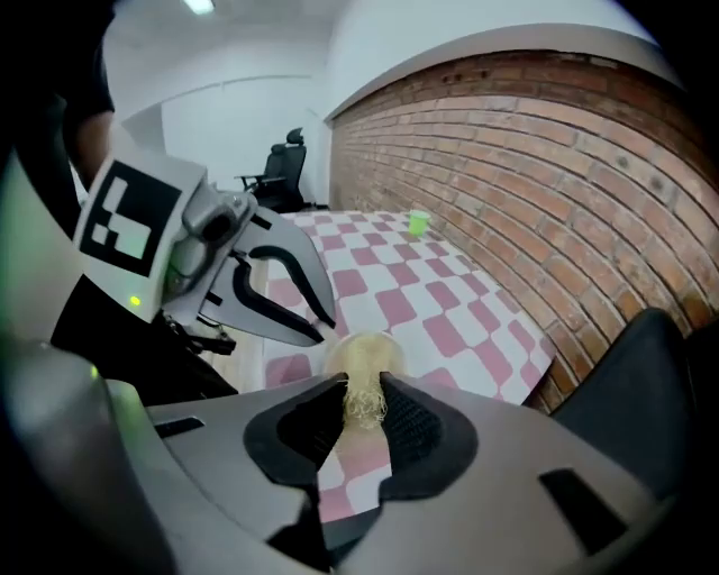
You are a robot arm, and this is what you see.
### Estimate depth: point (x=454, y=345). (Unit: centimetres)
Around 28.5 cm.

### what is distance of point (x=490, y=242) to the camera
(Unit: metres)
Its depth is about 0.450 m.

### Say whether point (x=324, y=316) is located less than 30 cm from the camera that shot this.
yes

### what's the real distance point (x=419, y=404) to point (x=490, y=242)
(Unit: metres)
Somewhere around 0.581 m.

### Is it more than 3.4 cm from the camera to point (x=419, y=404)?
yes

